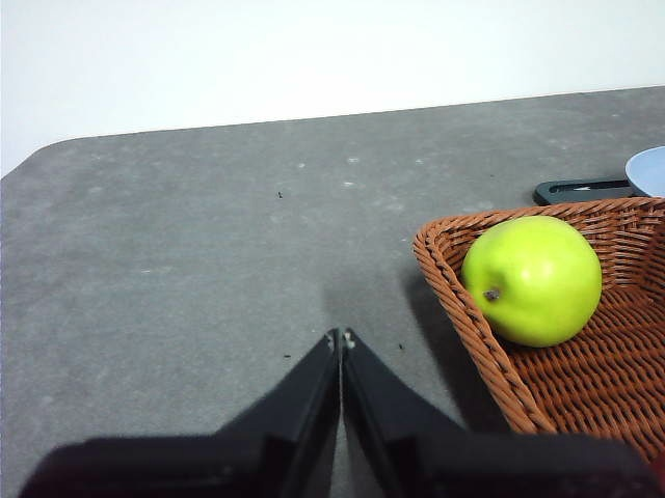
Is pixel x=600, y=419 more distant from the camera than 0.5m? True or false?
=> False
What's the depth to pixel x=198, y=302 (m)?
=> 0.355
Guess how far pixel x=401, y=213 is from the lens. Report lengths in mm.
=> 463
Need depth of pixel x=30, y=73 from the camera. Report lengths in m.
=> 0.651
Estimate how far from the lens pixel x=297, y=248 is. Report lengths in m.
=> 0.414
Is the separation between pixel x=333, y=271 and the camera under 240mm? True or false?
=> False
